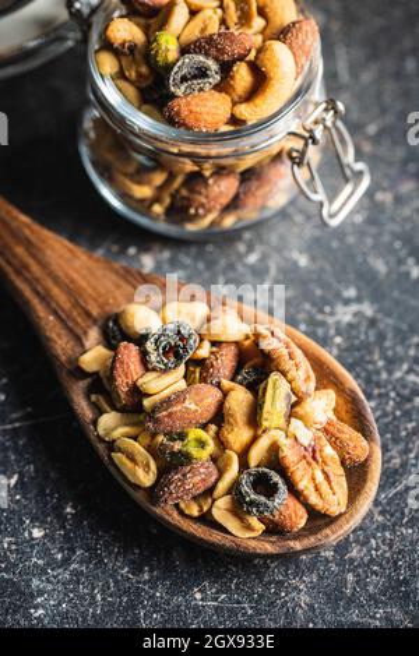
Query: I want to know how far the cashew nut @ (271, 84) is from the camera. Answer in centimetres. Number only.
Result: 38.9
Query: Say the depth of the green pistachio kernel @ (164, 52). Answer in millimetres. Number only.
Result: 389
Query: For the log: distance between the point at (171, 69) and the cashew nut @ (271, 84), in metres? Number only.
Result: 0.030
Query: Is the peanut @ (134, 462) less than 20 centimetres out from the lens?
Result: no
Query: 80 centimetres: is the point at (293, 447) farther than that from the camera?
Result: no
